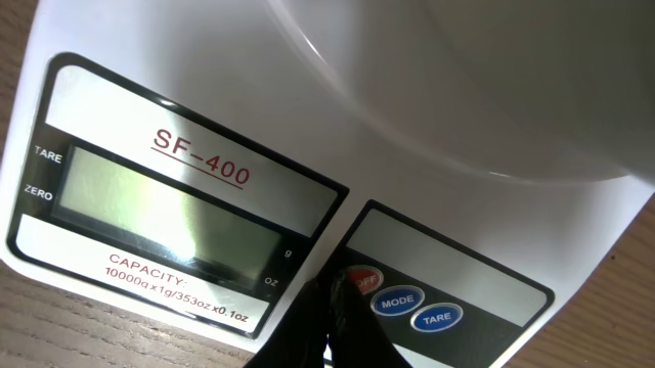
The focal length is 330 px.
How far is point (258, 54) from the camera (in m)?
0.069
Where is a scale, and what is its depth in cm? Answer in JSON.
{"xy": [206, 172], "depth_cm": 7.8}
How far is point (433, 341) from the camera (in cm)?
10.3
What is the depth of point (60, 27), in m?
0.064
